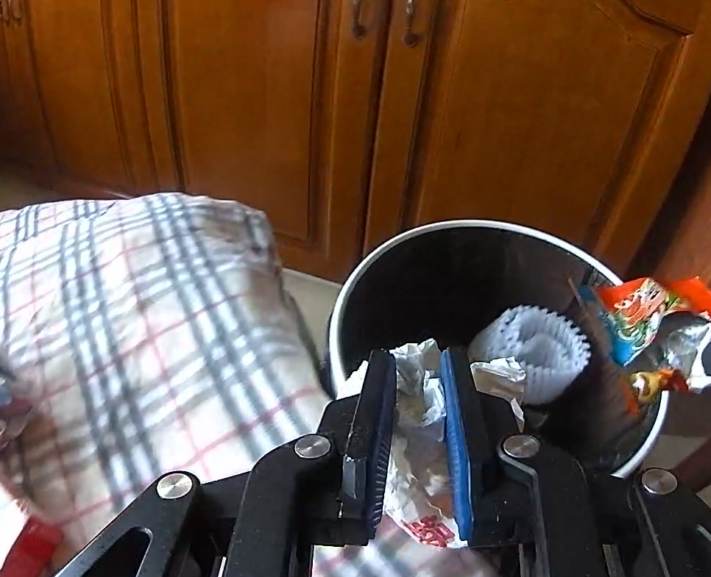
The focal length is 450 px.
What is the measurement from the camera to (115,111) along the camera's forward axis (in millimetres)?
777

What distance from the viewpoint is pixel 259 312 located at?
0.840 ft

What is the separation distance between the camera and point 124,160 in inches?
33.89

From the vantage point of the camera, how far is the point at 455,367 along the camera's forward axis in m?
0.106

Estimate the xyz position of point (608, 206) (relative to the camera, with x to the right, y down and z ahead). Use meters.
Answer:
(0.377, -0.118, 0.598)

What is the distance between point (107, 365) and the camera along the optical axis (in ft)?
0.765

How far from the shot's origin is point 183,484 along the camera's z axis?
0.224 feet

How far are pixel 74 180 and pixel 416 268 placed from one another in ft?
3.397

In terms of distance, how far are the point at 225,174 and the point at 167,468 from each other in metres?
0.681

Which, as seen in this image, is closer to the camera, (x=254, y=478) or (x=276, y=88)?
(x=254, y=478)

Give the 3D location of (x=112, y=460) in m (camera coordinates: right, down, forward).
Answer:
(-0.127, 0.090, 0.199)

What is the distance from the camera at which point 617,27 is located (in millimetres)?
423

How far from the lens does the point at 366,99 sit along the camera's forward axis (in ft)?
2.001

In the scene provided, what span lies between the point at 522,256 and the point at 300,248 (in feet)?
1.956

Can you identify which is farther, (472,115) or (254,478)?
(472,115)

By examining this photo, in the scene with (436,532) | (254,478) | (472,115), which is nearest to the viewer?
(254,478)

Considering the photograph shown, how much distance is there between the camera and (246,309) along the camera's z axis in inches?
9.97

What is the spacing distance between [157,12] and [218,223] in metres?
0.535

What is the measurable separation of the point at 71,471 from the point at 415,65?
58.3cm

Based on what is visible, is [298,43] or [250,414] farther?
[298,43]

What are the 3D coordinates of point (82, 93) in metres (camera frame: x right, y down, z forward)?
(-0.594, -0.389, 0.774)

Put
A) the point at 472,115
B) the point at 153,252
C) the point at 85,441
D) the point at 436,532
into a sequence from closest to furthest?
the point at 436,532 → the point at 85,441 → the point at 153,252 → the point at 472,115

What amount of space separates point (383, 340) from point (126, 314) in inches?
6.50
